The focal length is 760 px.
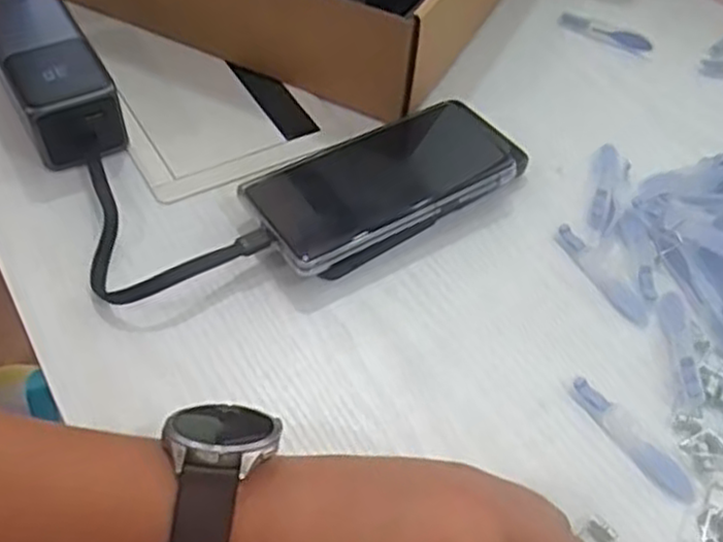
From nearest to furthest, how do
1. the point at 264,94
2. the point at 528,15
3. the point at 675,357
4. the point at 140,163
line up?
the point at 675,357, the point at 140,163, the point at 264,94, the point at 528,15

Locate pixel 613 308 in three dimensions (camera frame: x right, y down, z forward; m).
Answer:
(0.143, 0.021, 0.428)

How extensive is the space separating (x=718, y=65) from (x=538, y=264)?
0.922 feet

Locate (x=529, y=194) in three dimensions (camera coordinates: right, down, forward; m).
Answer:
(0.108, -0.049, 0.485)

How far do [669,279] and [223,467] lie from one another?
287mm

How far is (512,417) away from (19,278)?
0.881 ft

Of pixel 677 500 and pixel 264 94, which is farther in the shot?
pixel 264 94

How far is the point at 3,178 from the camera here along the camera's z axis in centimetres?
46.2

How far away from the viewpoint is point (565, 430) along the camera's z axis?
0.380m

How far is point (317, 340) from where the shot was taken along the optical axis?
1.340 feet

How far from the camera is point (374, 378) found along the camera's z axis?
396 millimetres

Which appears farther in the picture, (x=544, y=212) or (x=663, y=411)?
(x=544, y=212)

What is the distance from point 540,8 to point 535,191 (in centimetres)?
21.8

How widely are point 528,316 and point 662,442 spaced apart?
0.094m

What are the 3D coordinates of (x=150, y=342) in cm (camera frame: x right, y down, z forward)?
(-10.8, 3.7, 39.8)

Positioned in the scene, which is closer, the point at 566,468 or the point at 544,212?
the point at 566,468

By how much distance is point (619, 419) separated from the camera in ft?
1.251

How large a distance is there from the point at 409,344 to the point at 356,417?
0.174 ft

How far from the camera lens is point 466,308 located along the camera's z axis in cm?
42.3

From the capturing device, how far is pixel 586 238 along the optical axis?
0.461 metres

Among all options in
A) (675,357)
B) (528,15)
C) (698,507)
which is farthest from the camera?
(528,15)

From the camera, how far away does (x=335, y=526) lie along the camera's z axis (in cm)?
28.6

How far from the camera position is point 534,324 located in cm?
41.5
